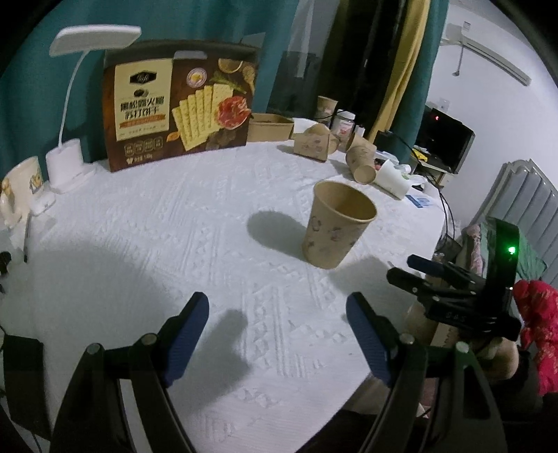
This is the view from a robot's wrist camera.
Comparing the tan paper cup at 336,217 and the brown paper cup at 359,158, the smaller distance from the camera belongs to the tan paper cup.
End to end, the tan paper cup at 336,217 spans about 10.2 cm.
